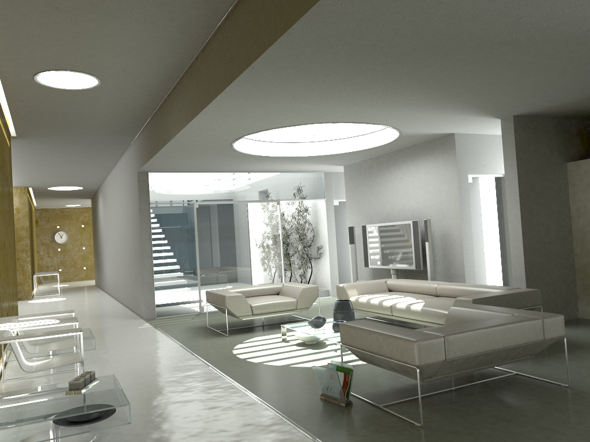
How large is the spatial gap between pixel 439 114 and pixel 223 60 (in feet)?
9.48

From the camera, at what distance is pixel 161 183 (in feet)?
31.3

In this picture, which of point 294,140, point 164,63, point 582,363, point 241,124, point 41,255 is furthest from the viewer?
point 41,255

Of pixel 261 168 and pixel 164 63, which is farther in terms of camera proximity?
pixel 261 168

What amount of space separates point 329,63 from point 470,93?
1.97 meters

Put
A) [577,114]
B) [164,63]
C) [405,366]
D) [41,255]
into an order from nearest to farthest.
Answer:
[405,366] → [164,63] → [577,114] → [41,255]

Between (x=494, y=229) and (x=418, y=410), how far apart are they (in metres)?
4.92

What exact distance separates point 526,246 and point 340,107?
3.05 meters

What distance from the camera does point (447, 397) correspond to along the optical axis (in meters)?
3.96

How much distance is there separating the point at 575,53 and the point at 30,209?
648 inches

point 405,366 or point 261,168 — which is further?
point 261,168

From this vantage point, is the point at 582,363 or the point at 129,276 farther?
the point at 129,276

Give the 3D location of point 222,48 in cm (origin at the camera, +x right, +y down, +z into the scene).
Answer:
(-67, -158, 468)

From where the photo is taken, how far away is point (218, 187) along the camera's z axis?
10016mm

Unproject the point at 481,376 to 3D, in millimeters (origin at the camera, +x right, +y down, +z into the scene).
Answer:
(1625, 1359, 4456)

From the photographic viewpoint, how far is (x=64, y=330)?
4.19 metres

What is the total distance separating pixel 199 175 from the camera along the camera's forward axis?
9.86 metres

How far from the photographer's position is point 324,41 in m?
3.65

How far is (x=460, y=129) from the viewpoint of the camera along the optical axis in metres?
7.26

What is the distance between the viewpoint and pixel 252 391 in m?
4.45

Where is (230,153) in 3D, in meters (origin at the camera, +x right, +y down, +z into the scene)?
(-1.02, -1.06, 8.01)

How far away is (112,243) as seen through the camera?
1366 centimetres

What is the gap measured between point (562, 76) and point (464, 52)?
1.48m
